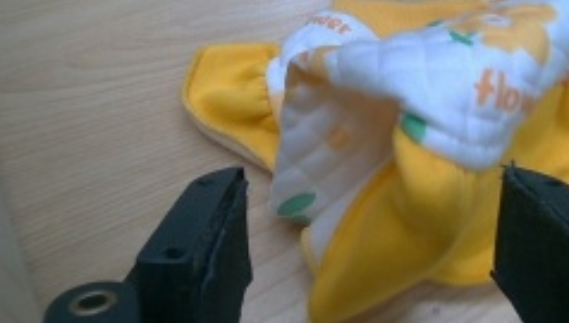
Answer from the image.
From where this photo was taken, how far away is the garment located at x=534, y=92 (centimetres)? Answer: Approximately 12.4 centimetres.
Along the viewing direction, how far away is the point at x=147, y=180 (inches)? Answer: Depth: 7.8 inches.
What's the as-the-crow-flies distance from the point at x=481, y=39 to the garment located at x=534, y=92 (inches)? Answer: My estimate is 0.8 inches.
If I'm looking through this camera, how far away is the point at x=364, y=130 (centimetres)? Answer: 14.3 centimetres.
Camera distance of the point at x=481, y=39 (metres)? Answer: The depth is 0.121 metres.
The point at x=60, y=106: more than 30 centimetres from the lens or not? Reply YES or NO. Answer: NO.
